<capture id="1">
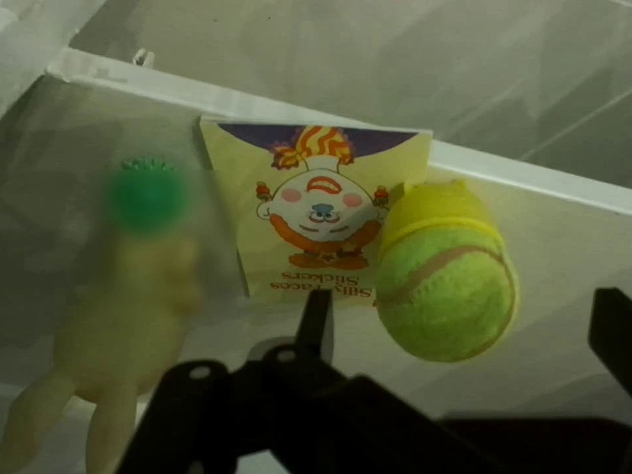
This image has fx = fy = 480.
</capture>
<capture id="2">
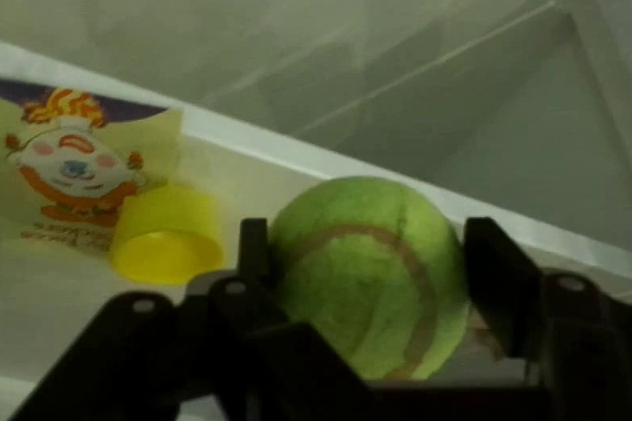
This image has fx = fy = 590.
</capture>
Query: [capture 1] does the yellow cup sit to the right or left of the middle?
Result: right
